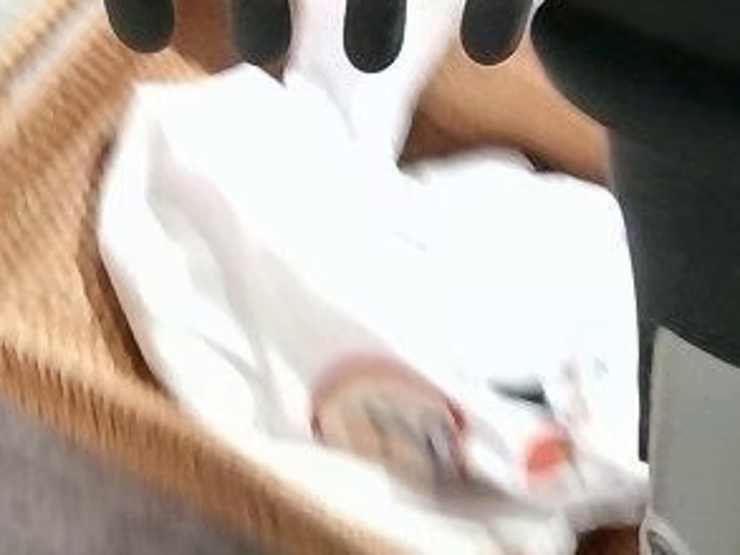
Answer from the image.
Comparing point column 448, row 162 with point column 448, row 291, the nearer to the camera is point column 448, row 291.
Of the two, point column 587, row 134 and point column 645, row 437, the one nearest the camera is point column 645, row 437.
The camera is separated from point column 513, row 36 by 16.2 cm.
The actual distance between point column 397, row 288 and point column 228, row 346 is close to 8.2 cm.
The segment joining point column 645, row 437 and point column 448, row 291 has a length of 26.6 cm.
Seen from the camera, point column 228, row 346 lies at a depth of 36.1 cm.
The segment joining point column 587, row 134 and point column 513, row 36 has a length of 30.6 cm.
